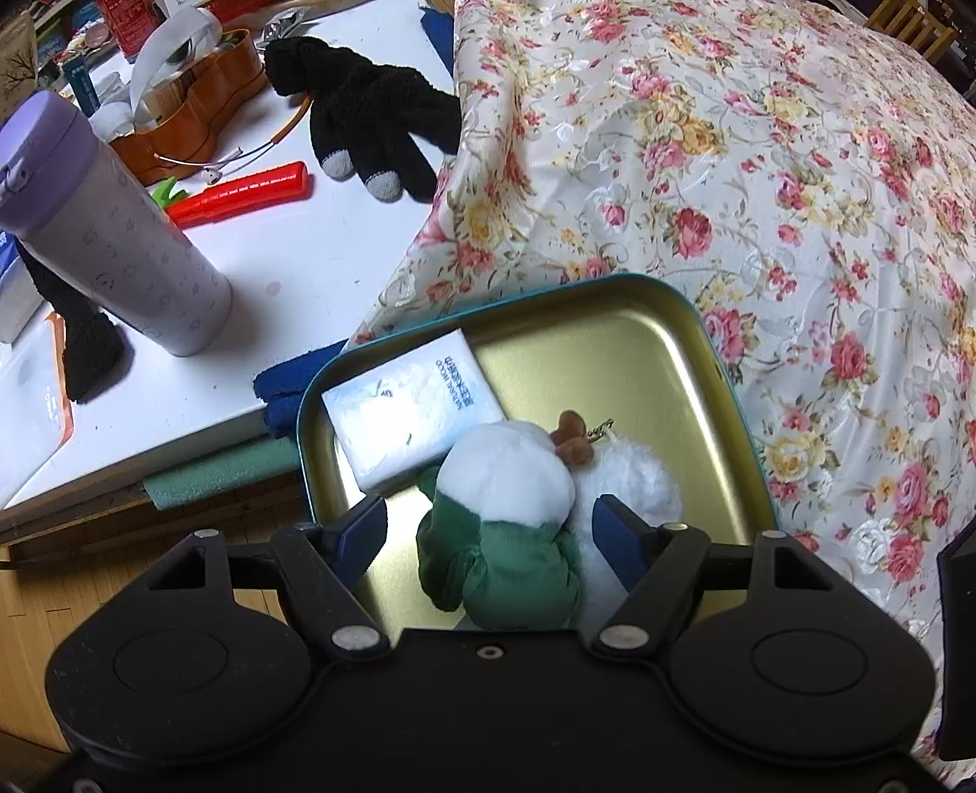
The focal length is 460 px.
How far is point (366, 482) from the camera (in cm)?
19.1
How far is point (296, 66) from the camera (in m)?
0.268
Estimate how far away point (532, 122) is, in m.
0.243
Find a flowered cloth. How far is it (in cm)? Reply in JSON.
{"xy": [763, 201], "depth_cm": 18.7}
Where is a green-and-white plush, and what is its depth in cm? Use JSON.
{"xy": [507, 507], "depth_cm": 15.6}
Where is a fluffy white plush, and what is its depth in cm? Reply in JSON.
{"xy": [635, 488], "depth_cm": 16.7}
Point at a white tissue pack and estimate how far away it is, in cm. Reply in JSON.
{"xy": [409, 409], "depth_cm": 19.7}
